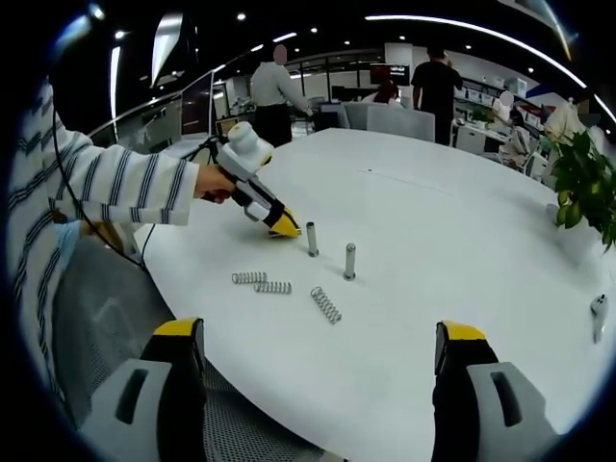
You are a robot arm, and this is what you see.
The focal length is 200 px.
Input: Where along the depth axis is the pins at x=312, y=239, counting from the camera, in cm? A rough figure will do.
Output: 30 centimeters
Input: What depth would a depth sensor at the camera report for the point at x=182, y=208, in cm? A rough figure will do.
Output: 26 centimeters
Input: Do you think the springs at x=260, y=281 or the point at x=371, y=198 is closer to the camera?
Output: the springs at x=260, y=281
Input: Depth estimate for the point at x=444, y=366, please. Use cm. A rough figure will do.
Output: 4 centimeters
